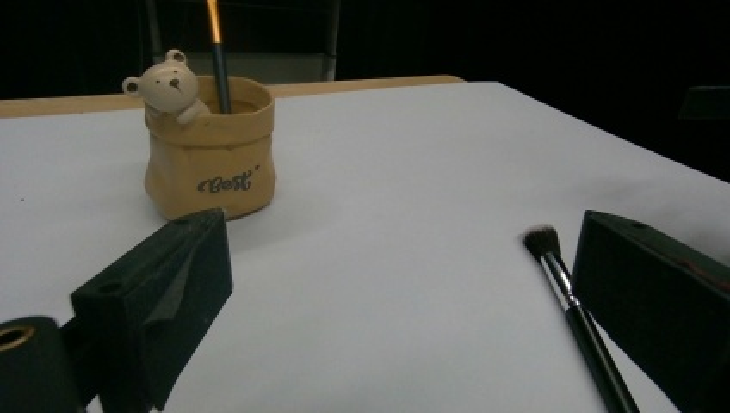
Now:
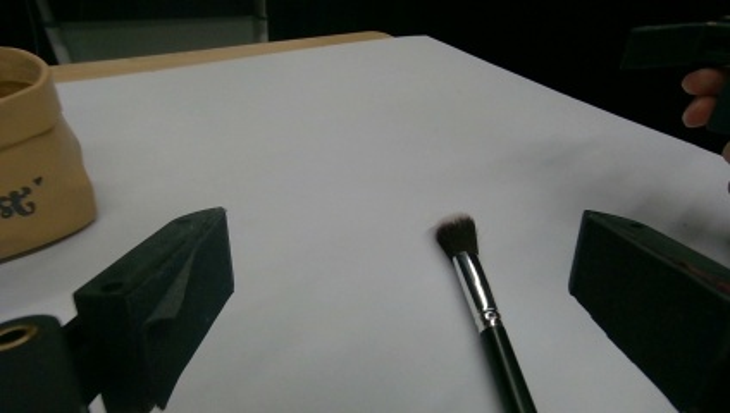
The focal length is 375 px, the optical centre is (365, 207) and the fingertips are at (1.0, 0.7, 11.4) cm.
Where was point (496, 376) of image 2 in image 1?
[586, 353]
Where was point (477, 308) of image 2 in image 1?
[563, 293]
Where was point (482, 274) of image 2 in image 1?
[565, 269]
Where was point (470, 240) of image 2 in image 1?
[554, 244]
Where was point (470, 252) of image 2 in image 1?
[555, 253]
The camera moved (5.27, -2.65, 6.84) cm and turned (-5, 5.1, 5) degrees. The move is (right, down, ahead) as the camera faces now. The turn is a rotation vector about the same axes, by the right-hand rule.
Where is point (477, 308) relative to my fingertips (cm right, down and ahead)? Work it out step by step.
In image 1: (563, 293)
Lens distortion: small
Without the rotation = (563, 293) rotated by (5, -5.1, -5) degrees = (525, 241)
Disparity in y = 241 - 308 = -67 px
Pixels from centre = 241 - 207 = 34 px
Depth = (focal length * move down - pixels from centre * move ahead) / disparity = (375 * (-2.65) - 34 * 6.84) / (-67) = (-993.75 - 232.56) / (-67) = -1226.31 / (-67) = 18.3 cm
Right of the camera = (x - centre x) * depth / focal length = (477 - 365) * 18.3 / 375 = 5.5 cm
Down from the camera = (y - centre y) * depth / focal length = (308 - 207) * 18.3 / 375 = 4.9 cm
From the fingertips = (right, down, depth) - fingertips = (5.5, 4.9, 18.3) - (1.0, 0.7, 11.4) = (4.5, 4.2, 6.9) cm
Would closing now pinch that exact spot? no
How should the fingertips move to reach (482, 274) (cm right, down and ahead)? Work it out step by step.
In image 1: (565, 269)
Lens distortion: small
Without the rotation = (565, 269) rotated by (5, -5.1, -5) degrees = (525, 219)
Disparity in y = 219 - 274 = -55 px
Pixels from centre = 219 - 207 = 12 px
Depth = (focal length * move down - pixels from centre * move ahead) / disparity = (375 * (-2.65) - 12 * 6.84) / (-55) = (-993.75 - 82.08) / (-55) = -1075.83 / (-55) = 19.6 cm
Right of the camera = (x - centre x) * depth / focal length = (482 - 365) * 19.6 / 375 = 6.1 cm
Down from the camera = (y - centre y) * depth / focal length = (274 - 207) * 19.6 / 375 = 3.5 cm
From the fingertips = (right, down, depth) - fingertips = (6.1, 3.5, 19.6) - (1.0, 0.7, 11.4) = (5.1, 2.8, 8.2) cm
Would closing now pinch that exact spot? no
